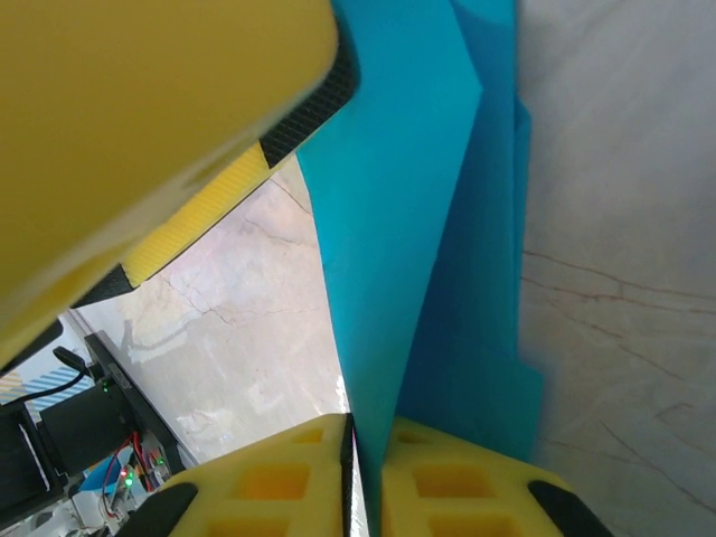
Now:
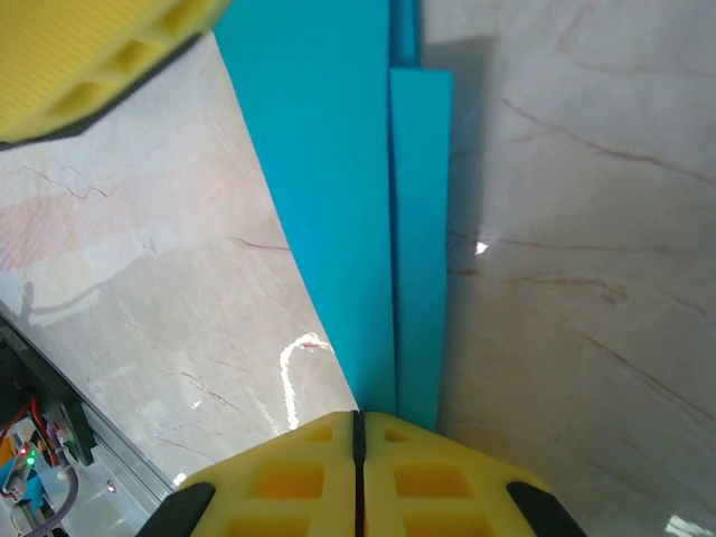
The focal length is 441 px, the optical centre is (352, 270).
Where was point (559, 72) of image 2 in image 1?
[658, 431]
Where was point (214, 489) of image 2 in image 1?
on the gripper
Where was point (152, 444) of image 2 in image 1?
hidden
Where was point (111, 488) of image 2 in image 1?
hidden
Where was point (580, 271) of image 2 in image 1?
out of view
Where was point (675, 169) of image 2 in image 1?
out of view
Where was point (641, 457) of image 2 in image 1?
out of view
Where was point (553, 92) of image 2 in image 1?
[651, 441]
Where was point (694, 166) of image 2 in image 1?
out of view
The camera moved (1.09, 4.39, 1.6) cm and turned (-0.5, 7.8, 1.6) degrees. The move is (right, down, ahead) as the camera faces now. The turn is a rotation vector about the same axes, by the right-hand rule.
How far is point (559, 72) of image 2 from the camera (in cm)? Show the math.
Match in image 1: (658, 431)
Lens distortion: small
Without the rotation = (658, 431) rotated by (0.5, -7.8, -1.6) degrees = (579, 407)
Parallax in y = 407 − 72 = 335 px
Pixels from centre = 407 − 270 = 137 px
Depth = (focal length × move down − pixels from centre × move ahead) ÷ parallax = (441 × 4.39 − 137 × 1.6) ÷ 335 = (1935.99 − 219.2) ÷ 335 = 1716.79 ÷ 335 = 5.1 cm
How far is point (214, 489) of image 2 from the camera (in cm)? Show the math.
Match in image 1: it moves with the camera, so can't triangulate
Depth ≈ 6.2 cm
